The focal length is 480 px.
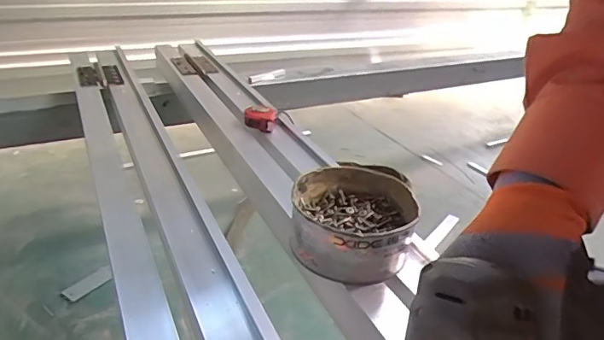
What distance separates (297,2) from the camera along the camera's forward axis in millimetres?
2810

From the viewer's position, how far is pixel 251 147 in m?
0.978

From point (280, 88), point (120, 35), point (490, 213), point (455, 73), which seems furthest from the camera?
point (120, 35)

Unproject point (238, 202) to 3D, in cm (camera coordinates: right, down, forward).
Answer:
(-23.6, 12.2, 180.1)

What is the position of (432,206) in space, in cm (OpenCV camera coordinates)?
(53.2, 14.8, 198.2)

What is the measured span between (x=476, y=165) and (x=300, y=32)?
126.4cm

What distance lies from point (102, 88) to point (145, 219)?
626 mm

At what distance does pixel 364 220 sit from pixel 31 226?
1373 millimetres

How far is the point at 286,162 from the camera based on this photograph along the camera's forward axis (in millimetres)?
1003

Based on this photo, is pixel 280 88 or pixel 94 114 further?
pixel 280 88

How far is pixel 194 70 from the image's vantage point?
1355 mm

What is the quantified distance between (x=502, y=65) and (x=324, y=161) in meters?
1.408

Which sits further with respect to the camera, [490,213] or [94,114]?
[94,114]

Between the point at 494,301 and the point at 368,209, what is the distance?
1.582 feet

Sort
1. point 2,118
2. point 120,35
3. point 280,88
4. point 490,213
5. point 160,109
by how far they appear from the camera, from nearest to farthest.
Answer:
point 490,213 → point 2,118 → point 160,109 → point 280,88 → point 120,35

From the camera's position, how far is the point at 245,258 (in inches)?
61.09

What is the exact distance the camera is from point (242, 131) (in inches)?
38.84

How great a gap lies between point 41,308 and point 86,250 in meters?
0.243

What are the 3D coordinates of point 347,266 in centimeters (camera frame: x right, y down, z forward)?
(5.5, 11.6, 58.7)

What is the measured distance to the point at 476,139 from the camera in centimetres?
271.1

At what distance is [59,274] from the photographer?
4.785 feet

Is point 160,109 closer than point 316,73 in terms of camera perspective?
Yes

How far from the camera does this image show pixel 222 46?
2748mm
